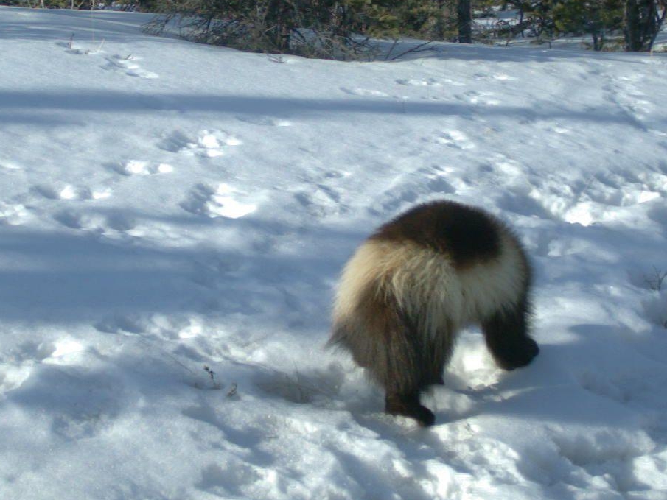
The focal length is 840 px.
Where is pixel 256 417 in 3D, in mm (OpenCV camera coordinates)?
(-381, 806, 4293)

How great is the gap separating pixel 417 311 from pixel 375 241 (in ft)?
1.44

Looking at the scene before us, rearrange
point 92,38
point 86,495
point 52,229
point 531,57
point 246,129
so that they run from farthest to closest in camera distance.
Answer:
1. point 531,57
2. point 92,38
3. point 246,129
4. point 52,229
5. point 86,495

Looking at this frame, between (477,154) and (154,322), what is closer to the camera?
(154,322)

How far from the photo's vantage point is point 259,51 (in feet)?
37.5

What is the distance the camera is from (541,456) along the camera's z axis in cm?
433

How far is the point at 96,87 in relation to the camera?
329 inches

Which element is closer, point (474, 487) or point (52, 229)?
point (474, 487)

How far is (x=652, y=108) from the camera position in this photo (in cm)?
998

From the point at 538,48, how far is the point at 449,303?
37.7ft

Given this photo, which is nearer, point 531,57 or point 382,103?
point 382,103

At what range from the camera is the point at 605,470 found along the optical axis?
4.34 m

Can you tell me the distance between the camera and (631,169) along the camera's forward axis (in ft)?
26.3

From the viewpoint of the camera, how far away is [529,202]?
713 cm

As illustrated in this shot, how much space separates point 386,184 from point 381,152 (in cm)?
76

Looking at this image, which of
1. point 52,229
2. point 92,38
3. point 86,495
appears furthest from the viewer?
point 92,38

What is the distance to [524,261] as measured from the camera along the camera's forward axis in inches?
199

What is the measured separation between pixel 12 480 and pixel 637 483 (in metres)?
2.85

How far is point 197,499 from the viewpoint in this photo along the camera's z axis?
12.0 ft

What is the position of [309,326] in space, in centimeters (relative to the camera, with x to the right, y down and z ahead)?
(-15, 44, 515)

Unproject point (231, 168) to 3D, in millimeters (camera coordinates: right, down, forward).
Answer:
(-849, -690, 6994)

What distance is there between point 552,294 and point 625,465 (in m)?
1.72

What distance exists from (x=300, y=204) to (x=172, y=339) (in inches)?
81.2
